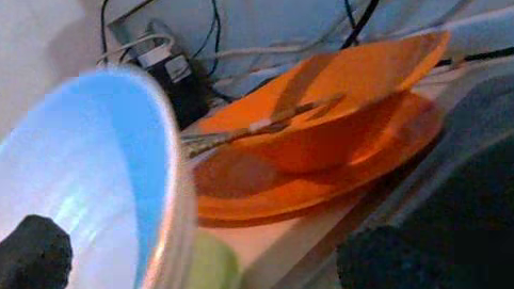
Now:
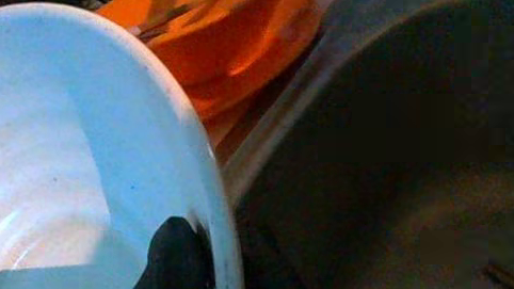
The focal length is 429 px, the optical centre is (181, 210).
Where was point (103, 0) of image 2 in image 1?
[226, 98]
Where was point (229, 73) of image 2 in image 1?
[347, 163]
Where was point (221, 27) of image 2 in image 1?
[346, 122]
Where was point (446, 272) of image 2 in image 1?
out of view
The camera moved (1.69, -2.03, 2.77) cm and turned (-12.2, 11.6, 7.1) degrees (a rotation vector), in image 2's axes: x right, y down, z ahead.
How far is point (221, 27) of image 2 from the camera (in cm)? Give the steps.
In image 1: (346, 122)
Lens distortion: small
With the camera's turn undone = (346, 122) rotated by (12.2, -11.6, -7.1) degrees = (243, 13)
Disparity in x = 243 - 221 = 22 px
Pixels from centre = 243 - 181 = 62 px
Depth = (focal length · move right - pixels from centre · move ahead) / disparity = (429 · 1.69 - 62 · 2.77) / 22 = (725.01 - 171.74) / 22 = 553.27 / 22 = 25.1 cm
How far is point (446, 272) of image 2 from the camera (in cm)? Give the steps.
In image 1: out of view, so can't triangulate
Depth by eye ≈ 32.2 cm
